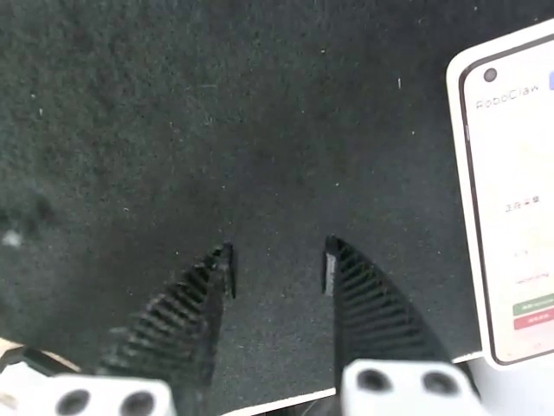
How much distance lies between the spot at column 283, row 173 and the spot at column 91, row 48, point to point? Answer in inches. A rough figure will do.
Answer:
Somewhere around 3 inches.
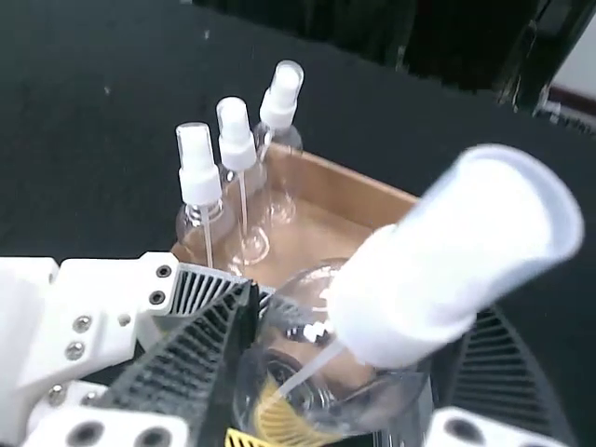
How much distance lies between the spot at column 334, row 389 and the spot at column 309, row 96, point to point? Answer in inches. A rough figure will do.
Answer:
Somewhere around 17 inches.
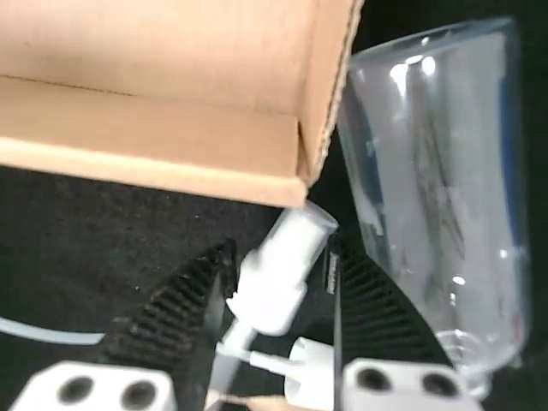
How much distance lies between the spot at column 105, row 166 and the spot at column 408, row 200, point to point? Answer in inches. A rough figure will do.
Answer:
Somewhere around 4 inches.
